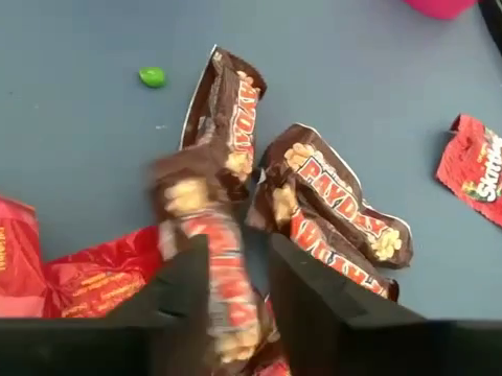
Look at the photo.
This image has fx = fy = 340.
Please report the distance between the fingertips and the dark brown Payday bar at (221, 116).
85 millimeters
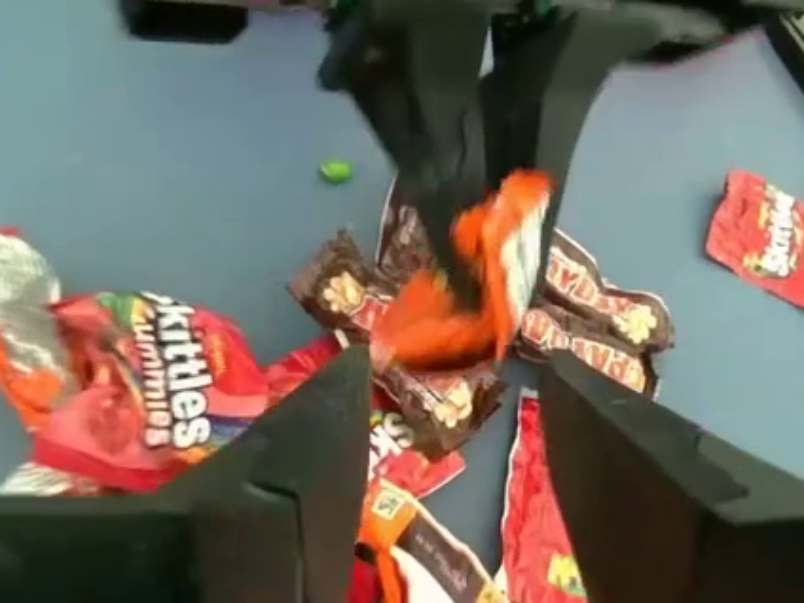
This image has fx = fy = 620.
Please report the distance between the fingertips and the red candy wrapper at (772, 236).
312 millimeters
